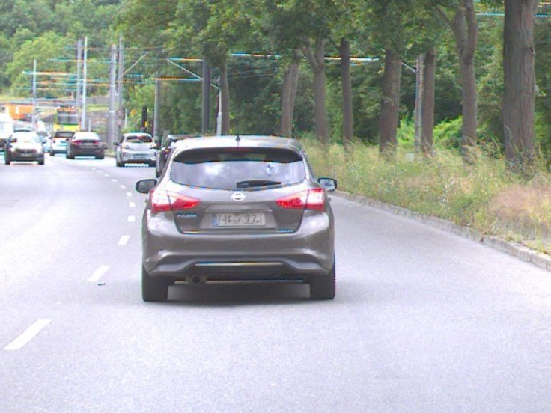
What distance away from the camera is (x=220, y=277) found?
73.9 feet

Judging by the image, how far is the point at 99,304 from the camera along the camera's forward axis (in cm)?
2296

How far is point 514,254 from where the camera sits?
31.9 meters

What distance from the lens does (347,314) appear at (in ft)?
70.7

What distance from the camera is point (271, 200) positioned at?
22386 millimetres

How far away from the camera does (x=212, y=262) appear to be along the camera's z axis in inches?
879
